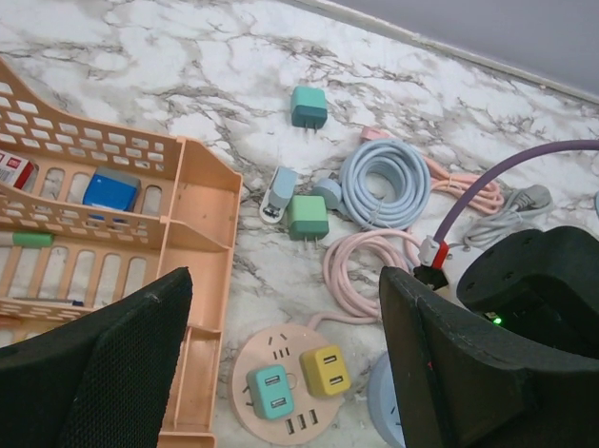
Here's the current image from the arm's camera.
**Give me the width of the green plug near x=306, y=214, please.
A: 44 mm
B: 73 mm**
A

**Estimate the distance between the camera and the yellow plug near x=328, y=381.
A: 350 mm
B: 175 mm**
A

**Quick one: is the teal plug near x=309, y=103 under 70 mm wide?
A: Yes
B: No**
A

